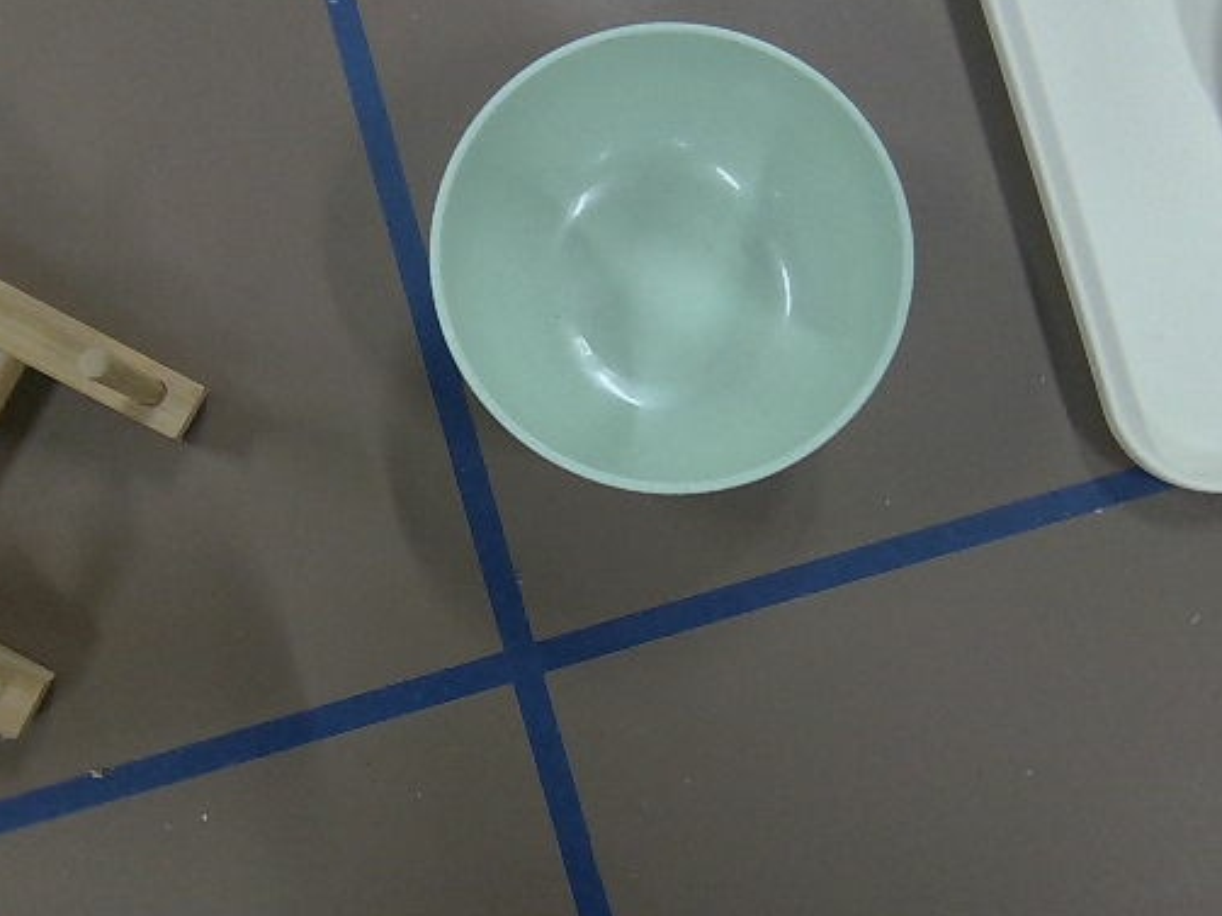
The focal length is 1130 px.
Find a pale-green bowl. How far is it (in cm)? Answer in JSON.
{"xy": [669, 261], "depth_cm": 35.7}
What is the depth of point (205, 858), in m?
0.35
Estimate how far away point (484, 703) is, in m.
0.35
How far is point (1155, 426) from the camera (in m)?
0.36
